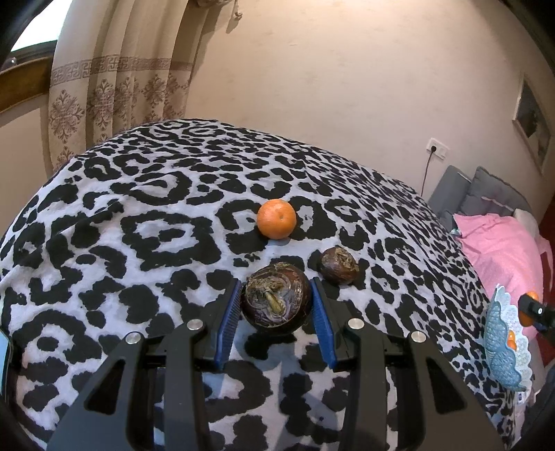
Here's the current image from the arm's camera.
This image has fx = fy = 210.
distance camera pixel <330, 399>
I need it in mm. No need to be exact.
Answer: 111 mm
Q: distance between pixel <305, 385> and pixel <266, 264> (mm)? No need to be exact.
Answer: 109 mm
Camera distance of pixel <307, 137> (mm)? No need to be exact.
Answer: 1094 mm
pixel <245, 371> or pixel <266, 264> nearer to camera
Answer: pixel <245, 371>
